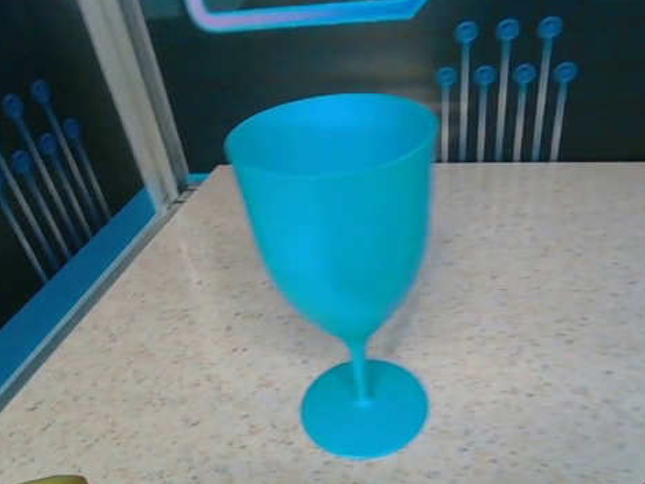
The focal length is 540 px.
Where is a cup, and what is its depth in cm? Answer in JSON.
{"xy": [341, 246], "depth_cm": 19.8}
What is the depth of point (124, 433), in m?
0.318
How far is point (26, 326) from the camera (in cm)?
43.7
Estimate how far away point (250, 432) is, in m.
0.309
